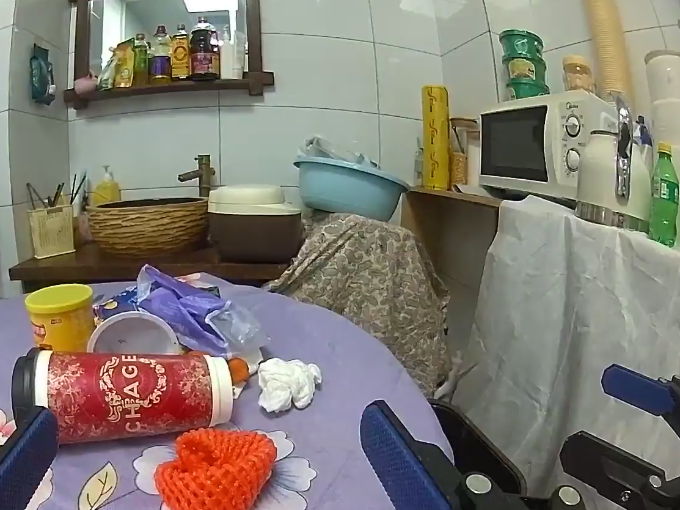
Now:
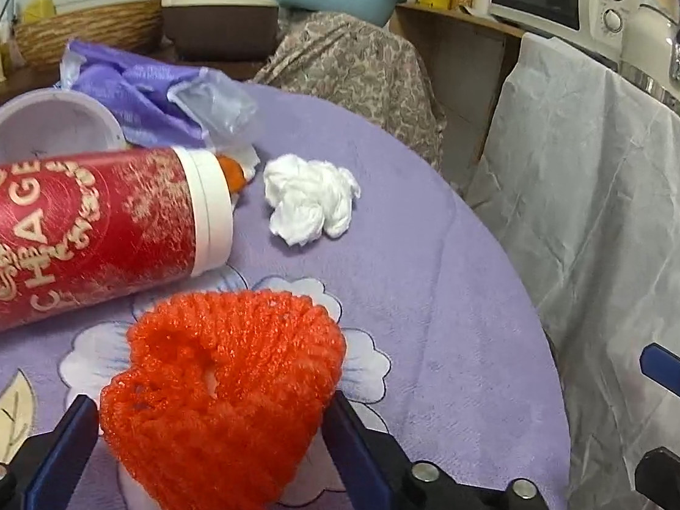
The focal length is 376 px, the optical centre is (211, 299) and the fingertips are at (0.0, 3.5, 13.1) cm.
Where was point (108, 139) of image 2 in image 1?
[168, 343]
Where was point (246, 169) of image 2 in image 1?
[251, 366]
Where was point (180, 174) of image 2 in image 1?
[207, 372]
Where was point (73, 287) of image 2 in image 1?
[148, 422]
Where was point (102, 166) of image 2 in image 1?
[168, 363]
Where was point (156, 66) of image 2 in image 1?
[200, 298]
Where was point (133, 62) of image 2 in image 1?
[186, 292]
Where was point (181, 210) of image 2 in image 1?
[206, 390]
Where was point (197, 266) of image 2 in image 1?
[212, 421]
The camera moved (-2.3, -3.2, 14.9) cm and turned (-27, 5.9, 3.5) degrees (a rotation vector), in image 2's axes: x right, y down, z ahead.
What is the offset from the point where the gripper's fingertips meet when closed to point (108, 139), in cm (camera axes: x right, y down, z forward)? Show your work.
Same point in image 1: (168, 343)
Lens distortion: too large to triangulate
Depth: about 19.4 cm
Right of the camera: about -5.8 cm
Down from the camera: about -9.1 cm
From the fingertips = (right, down, depth) - fingertips = (-5.8, -9.1, 19.4) - (0.0, 3.5, 13.1) = (-5.8, -12.6, 6.3) cm
Would the fingertips close on that exact spot? no
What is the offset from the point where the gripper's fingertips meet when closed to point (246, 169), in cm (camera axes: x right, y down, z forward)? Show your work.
Same point in image 1: (251, 366)
Lens distortion: small
With the camera's turn undone = (251, 366) rotated by (27, -5.9, -3.5) degrees = (211, 183)
Disparity in x = 211 - 246 = -35 px
Pixels from centre = 211 - 211 = 0 px
Depth = (focal length * move right - pixels from centre * move ahead) / disparity = (376 * (-2.3) - 0 * 14.9) / (-35) = (-864.8 - 0) / (-35) = -864.8 / (-35) = 24.7 cm
Right of the camera: about 2.4 cm
Down from the camera: about -9.0 cm
From the fingertips = (right, down, depth) - fingertips = (2.4, -9.0, 24.7) - (0.0, 3.5, 13.1) = (2.4, -12.5, 11.6) cm
Would the fingertips close on that exact spot? no
